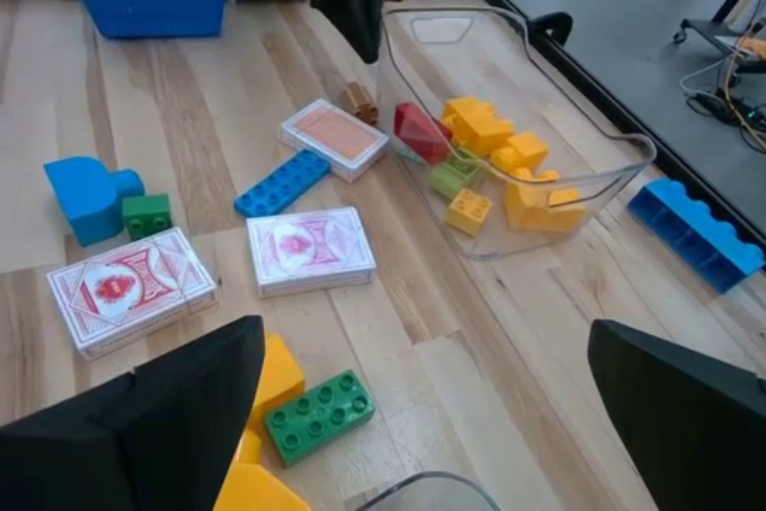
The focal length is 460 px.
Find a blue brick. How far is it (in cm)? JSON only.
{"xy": [302, 171], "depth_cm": 42.8}
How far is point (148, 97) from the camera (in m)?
0.465
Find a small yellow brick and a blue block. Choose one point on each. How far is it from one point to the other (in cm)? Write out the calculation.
Small yellow brick: pixel (468, 207), depth: about 41.0 cm
Blue block: pixel (724, 257), depth: about 43.9 cm
Gap in the image plane: about 25.5 cm
Depth gap = 43.9 - 41.0 = 2.9 cm
Total distance = sqrt(gap in the image plane^2 + depth gap^2) = sqrt(25.5^2 + 2.9^2) = 25.7 cm
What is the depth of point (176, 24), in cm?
52.3
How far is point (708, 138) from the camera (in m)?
2.438
